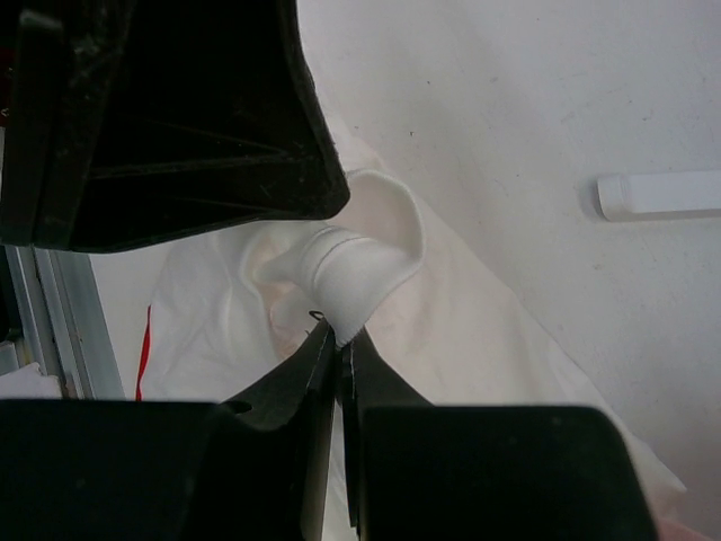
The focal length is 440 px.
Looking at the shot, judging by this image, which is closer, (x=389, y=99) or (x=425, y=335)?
(x=425, y=335)

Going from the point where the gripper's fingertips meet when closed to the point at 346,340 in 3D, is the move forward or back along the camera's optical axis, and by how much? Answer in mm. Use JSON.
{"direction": "back", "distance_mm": 30}

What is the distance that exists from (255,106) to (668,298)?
1.084 feet

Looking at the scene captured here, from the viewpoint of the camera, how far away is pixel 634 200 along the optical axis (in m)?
0.305

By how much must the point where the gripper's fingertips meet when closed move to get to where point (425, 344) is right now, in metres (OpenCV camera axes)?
(0.052, 0.031, 0.161)

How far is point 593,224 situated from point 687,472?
0.580ft

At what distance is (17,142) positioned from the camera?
0.205ft

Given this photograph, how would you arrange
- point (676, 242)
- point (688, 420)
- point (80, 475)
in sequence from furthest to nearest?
point (676, 242)
point (688, 420)
point (80, 475)

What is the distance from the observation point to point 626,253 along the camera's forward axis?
1.045 ft

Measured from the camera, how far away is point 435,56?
14.05 inches

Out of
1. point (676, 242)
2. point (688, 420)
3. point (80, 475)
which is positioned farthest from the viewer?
point (676, 242)

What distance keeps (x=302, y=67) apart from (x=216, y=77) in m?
0.016

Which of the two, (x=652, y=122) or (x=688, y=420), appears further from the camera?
(x=652, y=122)

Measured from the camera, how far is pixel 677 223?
322 mm

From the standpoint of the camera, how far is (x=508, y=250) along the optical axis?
1.057 ft

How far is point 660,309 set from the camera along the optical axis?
1.016 feet

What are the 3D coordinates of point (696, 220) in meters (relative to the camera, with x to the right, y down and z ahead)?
(0.248, -0.042, 0.322)

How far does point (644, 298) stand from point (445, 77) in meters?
0.225

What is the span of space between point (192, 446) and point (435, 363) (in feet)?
0.918

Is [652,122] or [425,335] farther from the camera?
[652,122]

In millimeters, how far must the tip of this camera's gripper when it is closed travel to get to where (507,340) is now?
195

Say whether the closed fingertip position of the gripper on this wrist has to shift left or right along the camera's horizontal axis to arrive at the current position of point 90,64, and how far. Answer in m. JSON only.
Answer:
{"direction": "left", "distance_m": 0.029}

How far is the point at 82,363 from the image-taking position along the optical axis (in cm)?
32.0

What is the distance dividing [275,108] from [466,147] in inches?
10.82

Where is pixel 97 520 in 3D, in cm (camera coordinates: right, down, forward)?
(-1.8, 1.6, 2.9)

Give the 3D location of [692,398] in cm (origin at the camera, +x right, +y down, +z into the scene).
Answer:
(22.5, 8.2, 29.7)

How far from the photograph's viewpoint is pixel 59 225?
0.260 feet
